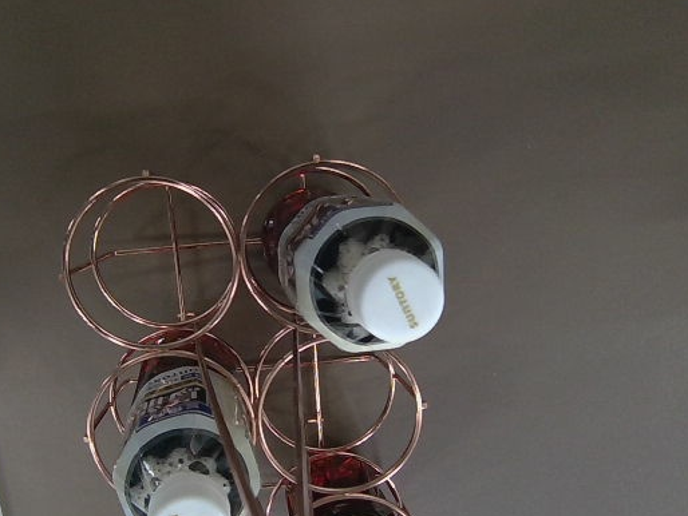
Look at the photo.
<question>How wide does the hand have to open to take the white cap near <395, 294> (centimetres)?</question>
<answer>3.8 centimetres</answer>
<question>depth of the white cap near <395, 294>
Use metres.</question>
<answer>0.236 metres</answer>
